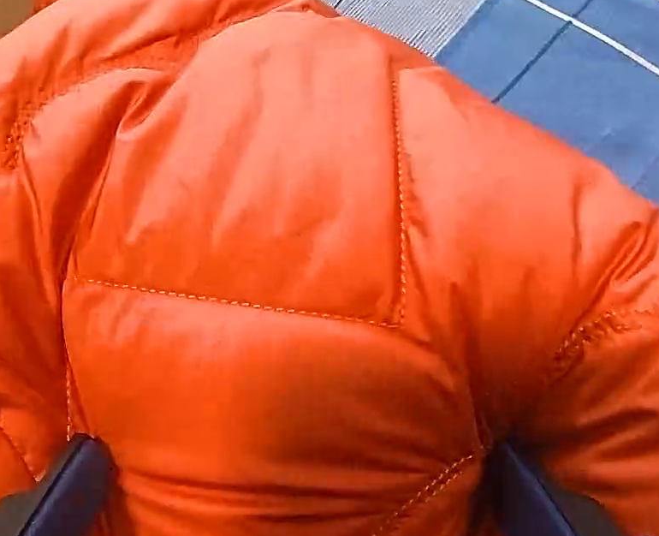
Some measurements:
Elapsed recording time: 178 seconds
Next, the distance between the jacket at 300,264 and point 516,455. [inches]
2.3 in
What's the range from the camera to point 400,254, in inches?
3.8 in
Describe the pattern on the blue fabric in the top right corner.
Checked, with pale and dark lines
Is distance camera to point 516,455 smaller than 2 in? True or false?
false
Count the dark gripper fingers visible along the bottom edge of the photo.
Two
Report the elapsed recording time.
The elapsed recording time is 178 seconds.
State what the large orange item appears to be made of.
It seems to be made of a smooth, padded synthetic fabric such as nylon.
